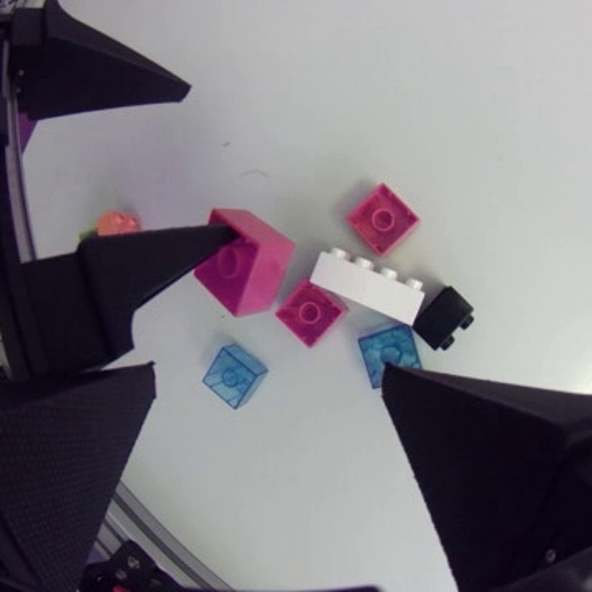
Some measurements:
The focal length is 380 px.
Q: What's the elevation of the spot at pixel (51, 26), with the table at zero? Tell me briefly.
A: Its height is 17.9cm.
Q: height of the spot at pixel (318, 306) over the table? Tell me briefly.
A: It's 1.7cm up.
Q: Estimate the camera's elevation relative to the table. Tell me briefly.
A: The camera is at 23.4cm.
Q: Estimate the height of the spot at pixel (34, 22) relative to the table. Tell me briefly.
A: It's 18.2cm up.
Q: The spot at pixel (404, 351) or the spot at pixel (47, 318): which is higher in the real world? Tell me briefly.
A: The spot at pixel (47, 318) is higher.
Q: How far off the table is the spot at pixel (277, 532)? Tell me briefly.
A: Its height is 0.0cm.
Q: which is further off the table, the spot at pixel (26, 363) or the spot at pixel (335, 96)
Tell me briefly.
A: It's the spot at pixel (26, 363).
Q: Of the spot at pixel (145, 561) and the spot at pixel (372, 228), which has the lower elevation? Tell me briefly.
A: The spot at pixel (372, 228) is lower.
